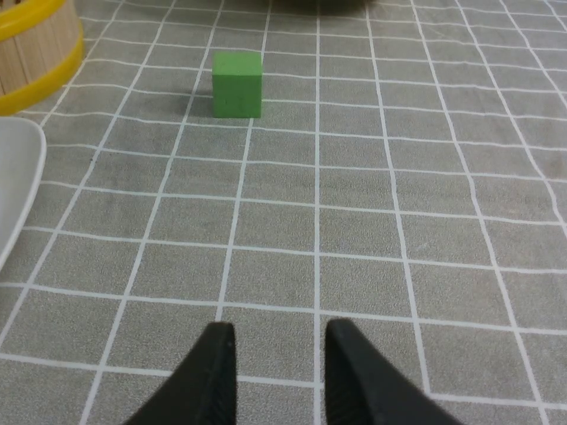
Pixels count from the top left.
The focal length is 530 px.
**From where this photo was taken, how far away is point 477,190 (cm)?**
35.0 centimeters

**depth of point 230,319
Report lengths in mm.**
263 millimeters

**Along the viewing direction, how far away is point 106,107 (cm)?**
40.1 centimeters

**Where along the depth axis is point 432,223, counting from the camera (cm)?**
32.4 centimeters

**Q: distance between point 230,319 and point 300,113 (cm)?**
19.9 centimeters

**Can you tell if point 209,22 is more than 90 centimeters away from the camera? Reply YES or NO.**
NO

